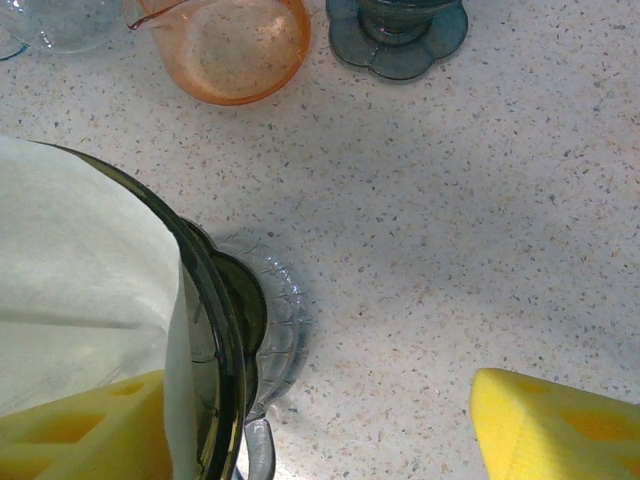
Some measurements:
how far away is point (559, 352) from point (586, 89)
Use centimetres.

about 17.2 cm

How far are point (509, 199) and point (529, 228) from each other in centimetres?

about 2.2 cm

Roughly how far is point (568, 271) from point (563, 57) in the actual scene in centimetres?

about 14.4 cm

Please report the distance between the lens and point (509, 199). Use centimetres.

about 24.9 cm

